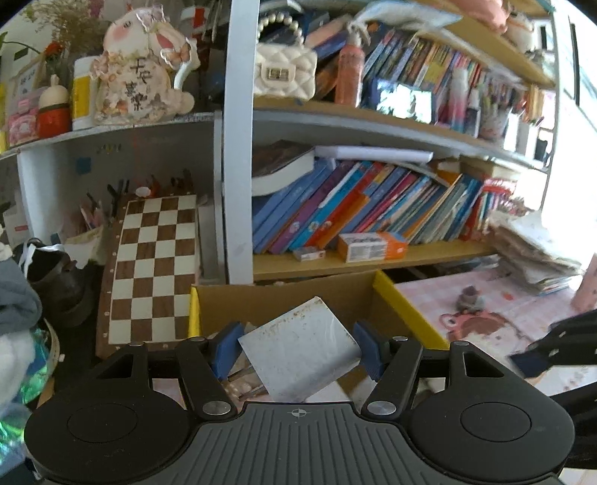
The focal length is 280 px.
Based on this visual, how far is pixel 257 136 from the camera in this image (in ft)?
2.076

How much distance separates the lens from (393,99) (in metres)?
0.469

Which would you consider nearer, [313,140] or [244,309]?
[244,309]

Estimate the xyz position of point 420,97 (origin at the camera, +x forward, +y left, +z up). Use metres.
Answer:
(0.477, -0.245, 0.297)

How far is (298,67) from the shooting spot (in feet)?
1.183

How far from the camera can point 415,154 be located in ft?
1.466

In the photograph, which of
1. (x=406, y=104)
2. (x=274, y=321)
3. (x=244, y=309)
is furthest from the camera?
(x=406, y=104)

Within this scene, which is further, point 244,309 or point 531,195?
point 531,195

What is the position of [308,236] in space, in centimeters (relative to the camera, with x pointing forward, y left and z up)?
(55.8, -1.9, 1.2)

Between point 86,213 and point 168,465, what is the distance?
24.52 inches

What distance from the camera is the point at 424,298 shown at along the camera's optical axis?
0.509 m

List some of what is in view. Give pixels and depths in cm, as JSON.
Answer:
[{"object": "yellow box", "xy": [406, 310], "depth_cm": 29.6}]

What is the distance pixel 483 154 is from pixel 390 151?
1.571 ft

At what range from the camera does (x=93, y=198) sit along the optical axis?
509mm

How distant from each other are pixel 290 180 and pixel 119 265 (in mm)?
303

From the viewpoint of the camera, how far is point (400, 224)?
0.623 m

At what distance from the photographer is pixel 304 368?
11.7cm

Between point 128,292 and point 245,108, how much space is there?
297mm
